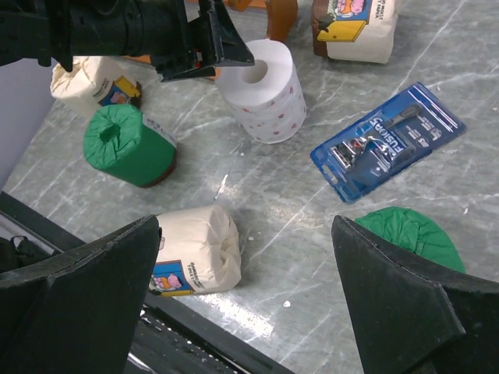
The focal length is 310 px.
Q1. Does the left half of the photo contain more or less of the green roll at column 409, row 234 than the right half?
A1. Less.

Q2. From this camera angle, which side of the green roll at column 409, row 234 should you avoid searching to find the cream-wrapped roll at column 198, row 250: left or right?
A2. Right.

